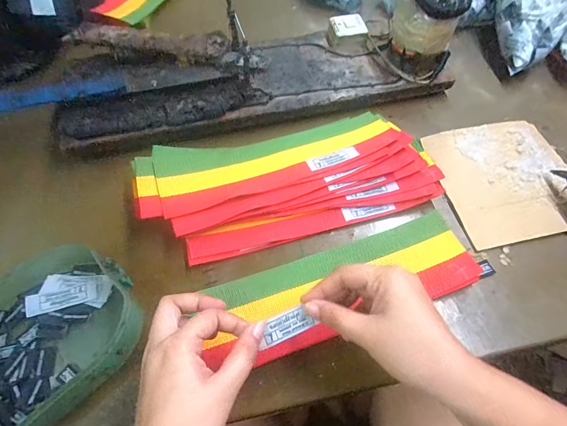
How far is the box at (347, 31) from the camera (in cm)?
50.2
